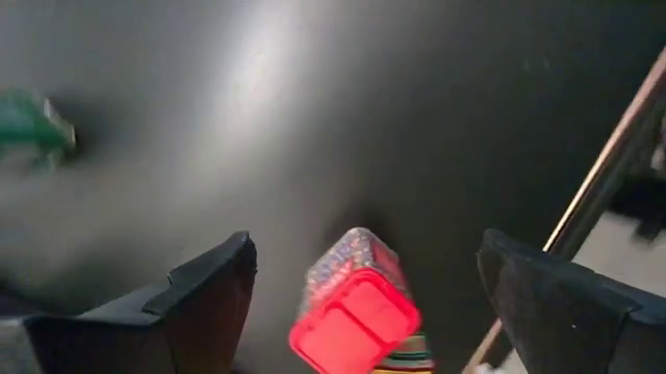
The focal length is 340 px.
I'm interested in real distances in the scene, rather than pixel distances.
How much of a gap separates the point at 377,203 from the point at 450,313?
0.114 m

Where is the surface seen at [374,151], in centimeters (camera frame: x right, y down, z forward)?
(2.8, -2.9, 25.0)

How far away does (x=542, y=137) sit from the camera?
0.244 m

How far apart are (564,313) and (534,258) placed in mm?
15

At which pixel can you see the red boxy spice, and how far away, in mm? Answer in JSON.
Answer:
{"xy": [354, 318], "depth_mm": 184}

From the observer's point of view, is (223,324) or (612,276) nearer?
(223,324)

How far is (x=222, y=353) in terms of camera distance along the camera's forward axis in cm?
8.1

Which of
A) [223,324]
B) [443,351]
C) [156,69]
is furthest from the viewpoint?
[443,351]

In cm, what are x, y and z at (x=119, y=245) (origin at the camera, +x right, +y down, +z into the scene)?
(-17.6, 4.5, 27.1)

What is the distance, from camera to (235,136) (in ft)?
0.819

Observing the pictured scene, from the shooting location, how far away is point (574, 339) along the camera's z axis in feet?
0.224

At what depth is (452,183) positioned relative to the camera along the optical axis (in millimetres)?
254

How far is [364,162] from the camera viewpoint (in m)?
0.252

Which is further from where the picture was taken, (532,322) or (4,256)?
(4,256)

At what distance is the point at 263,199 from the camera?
0.855ft

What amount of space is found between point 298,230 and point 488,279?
182mm

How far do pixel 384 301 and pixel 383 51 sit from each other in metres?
0.165

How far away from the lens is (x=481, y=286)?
0.273m
